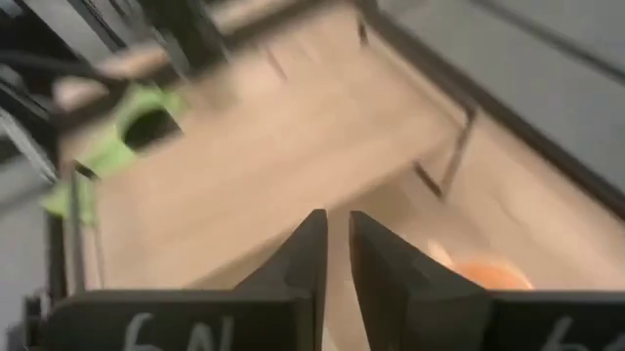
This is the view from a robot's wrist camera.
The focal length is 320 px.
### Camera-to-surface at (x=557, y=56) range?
~164.7 centimetres

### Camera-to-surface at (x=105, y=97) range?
~67.6 centimetres

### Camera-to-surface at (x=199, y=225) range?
~33.1 centimetres

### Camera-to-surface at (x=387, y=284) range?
~7.0 centimetres

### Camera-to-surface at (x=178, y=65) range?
~70.0 centimetres

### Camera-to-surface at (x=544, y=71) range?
~161.0 centimetres

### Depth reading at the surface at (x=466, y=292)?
~5.9 centimetres

